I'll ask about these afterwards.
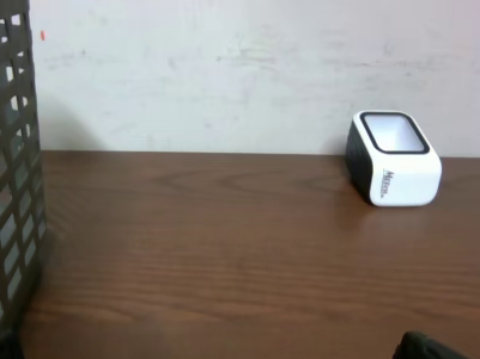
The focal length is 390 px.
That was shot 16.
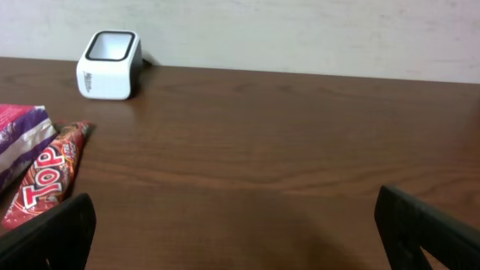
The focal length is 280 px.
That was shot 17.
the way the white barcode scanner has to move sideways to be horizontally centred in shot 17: right.
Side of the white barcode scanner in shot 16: right.
